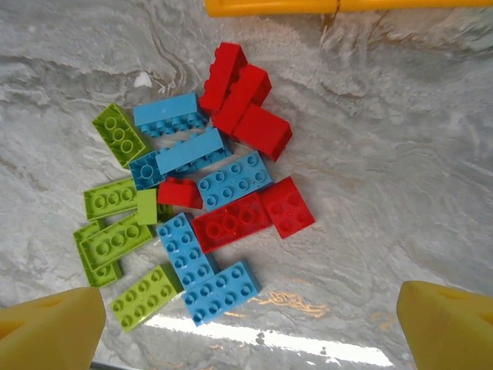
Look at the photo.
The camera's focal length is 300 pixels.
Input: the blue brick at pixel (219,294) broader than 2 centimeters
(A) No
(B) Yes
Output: B
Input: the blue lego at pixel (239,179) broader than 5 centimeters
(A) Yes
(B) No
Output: B
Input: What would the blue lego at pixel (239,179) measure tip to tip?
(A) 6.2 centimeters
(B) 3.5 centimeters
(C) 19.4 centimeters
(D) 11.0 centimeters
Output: A
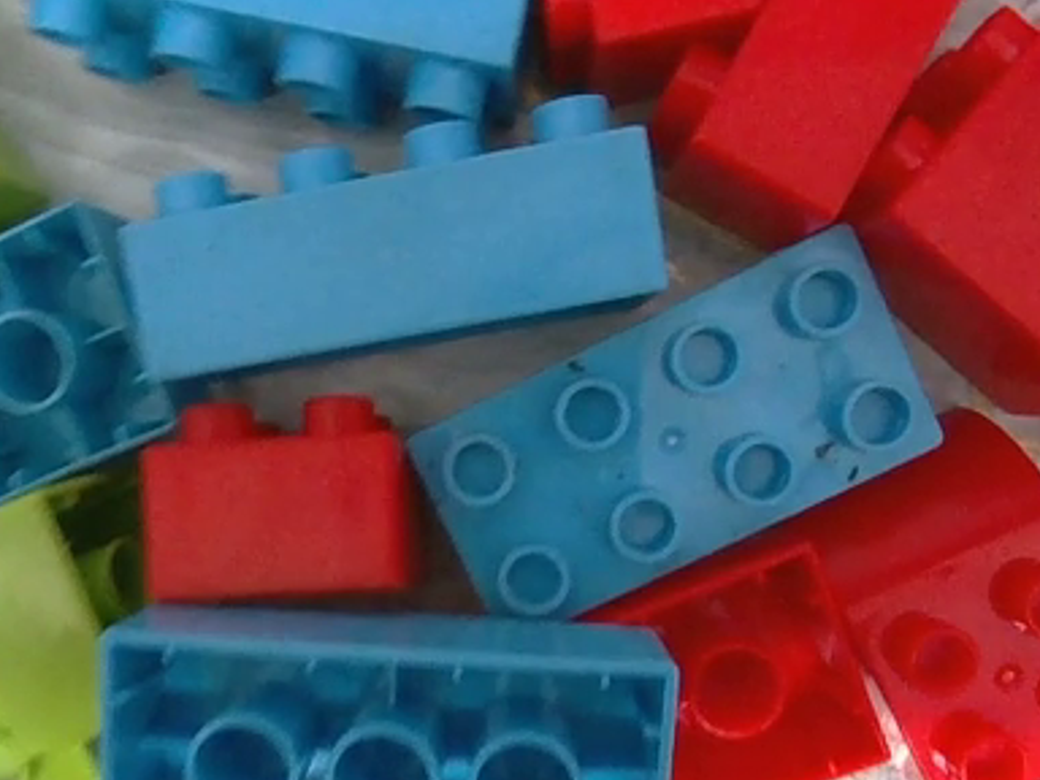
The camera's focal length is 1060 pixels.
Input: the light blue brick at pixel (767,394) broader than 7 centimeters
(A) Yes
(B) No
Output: B
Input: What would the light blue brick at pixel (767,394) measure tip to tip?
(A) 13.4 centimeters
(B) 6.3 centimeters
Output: B
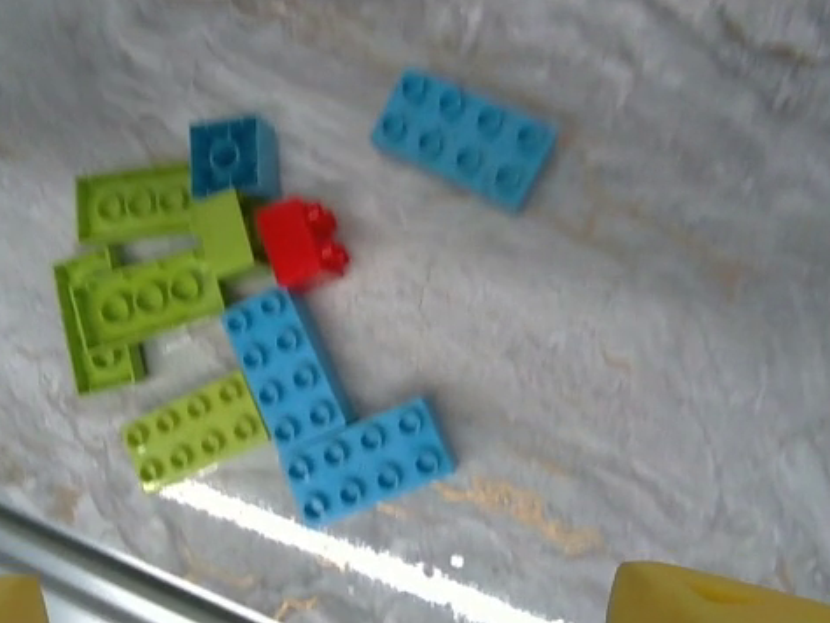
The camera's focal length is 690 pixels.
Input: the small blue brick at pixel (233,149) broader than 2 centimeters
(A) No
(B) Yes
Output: B
